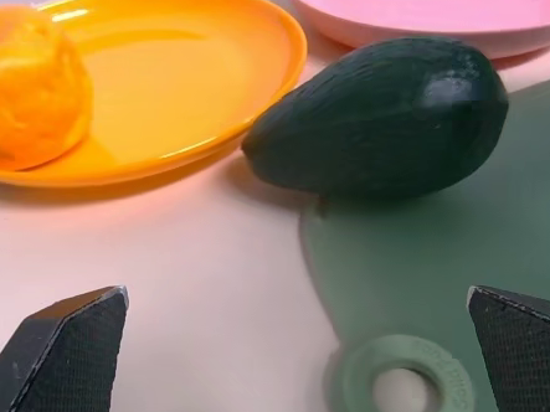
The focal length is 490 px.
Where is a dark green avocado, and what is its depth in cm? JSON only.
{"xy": [404, 117], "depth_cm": 15.3}
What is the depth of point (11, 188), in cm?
22.0
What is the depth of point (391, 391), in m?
0.136
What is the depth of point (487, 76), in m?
0.155
